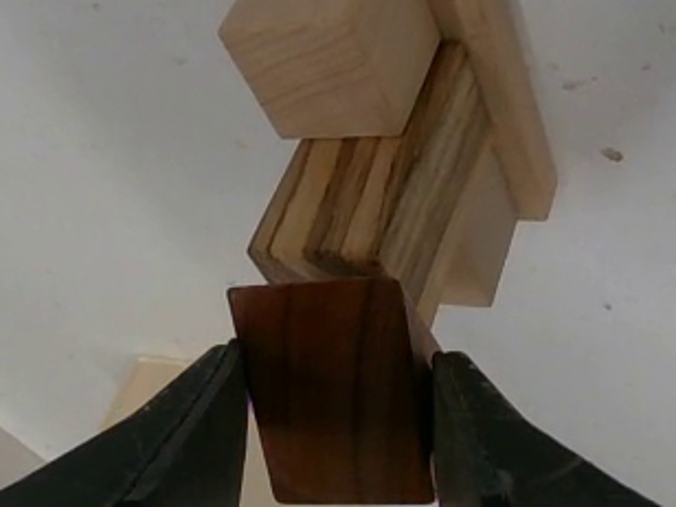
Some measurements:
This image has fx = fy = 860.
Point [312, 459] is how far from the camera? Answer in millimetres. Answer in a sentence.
The estimated depth of point [312, 459] from the camera is 150 millimetres.
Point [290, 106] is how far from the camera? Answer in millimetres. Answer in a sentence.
The estimated depth of point [290, 106] from the camera is 176 millimetres.
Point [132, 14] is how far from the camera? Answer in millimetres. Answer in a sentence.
The estimated depth of point [132, 14] from the camera is 237 millimetres.
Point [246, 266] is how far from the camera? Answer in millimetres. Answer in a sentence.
The estimated depth of point [246, 266] from the camera is 330 millimetres.
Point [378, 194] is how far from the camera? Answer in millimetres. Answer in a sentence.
The estimated depth of point [378, 194] from the camera is 164 millimetres.
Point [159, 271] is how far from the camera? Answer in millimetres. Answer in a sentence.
The estimated depth of point [159, 271] from the camera is 356 millimetres.
